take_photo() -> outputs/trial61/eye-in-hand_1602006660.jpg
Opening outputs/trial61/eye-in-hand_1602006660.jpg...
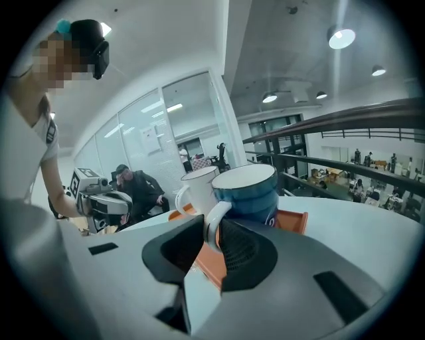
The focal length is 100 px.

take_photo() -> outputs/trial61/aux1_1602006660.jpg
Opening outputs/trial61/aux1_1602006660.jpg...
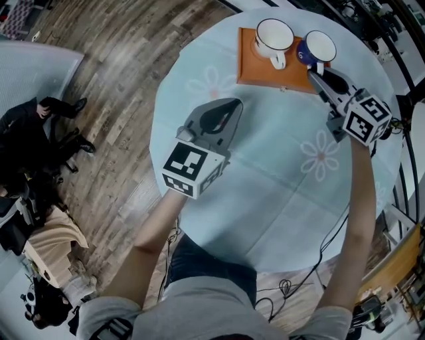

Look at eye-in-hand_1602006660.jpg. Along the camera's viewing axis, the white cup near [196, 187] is 0.5 ft out.
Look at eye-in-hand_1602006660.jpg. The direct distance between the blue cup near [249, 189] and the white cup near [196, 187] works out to 0.3 ft.
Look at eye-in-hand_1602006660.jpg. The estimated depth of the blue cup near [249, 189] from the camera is 0.3 ft.
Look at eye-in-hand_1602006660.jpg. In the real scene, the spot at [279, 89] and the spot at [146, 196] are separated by 17.2 ft, point to point.
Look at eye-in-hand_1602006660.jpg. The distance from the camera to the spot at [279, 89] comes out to 9.4 ft.
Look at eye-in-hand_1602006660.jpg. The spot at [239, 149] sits 5.0 ft from the camera.
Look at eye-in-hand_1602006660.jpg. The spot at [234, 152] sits 5.0 ft from the camera.
